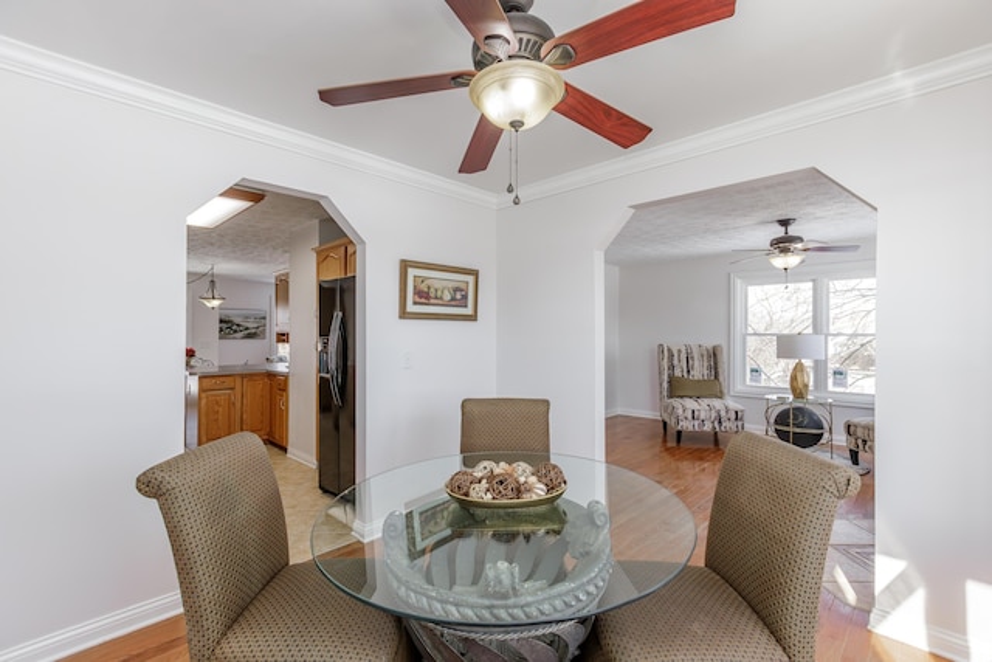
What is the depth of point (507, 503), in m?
1.446
